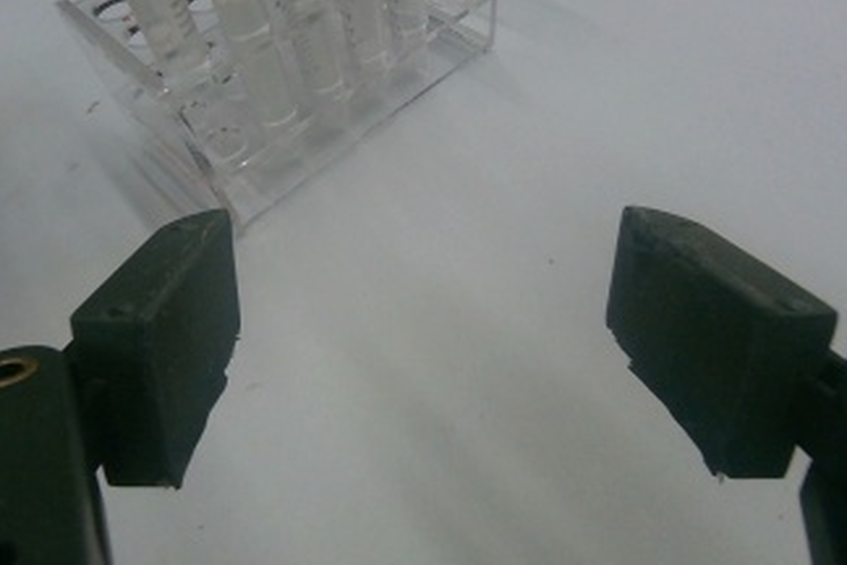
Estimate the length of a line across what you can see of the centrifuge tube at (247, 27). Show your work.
Physical size ~ 1.4 cm
Edge pixels: (227, 34), (266, 21)
Apparent size = sqrt((266 - 227)**2 + (34 - 21)**2) = 41 px
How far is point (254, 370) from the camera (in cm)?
19.4
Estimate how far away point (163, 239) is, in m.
0.092
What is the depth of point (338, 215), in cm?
22.7
